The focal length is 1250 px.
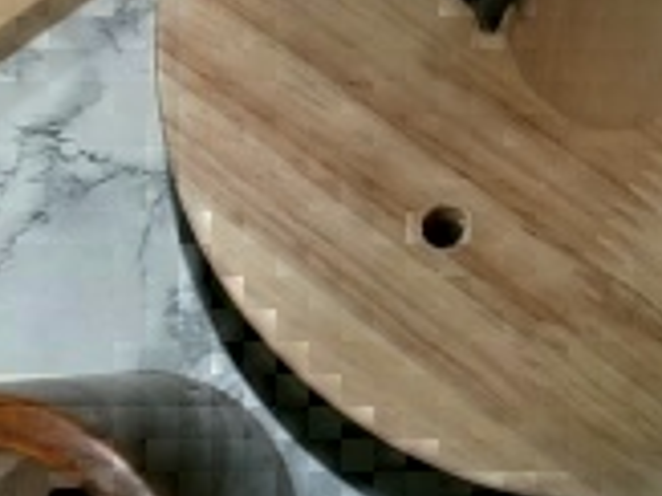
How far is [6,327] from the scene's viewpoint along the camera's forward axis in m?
0.370

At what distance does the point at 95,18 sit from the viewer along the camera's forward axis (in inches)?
14.77

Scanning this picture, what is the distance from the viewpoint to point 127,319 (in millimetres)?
368

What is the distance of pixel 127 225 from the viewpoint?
37.0cm

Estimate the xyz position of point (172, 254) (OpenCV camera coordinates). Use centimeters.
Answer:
(-4.6, 0.2, 36.8)

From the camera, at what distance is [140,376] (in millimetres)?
347

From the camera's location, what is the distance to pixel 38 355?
1.210 ft

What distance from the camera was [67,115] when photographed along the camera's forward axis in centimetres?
37.4

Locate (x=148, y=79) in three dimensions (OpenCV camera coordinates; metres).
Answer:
(-0.054, -0.050, 0.373)

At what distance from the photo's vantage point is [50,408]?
0.223 metres

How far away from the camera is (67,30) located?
0.375m

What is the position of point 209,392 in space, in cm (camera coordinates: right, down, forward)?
(-3.4, 4.1, 35.7)
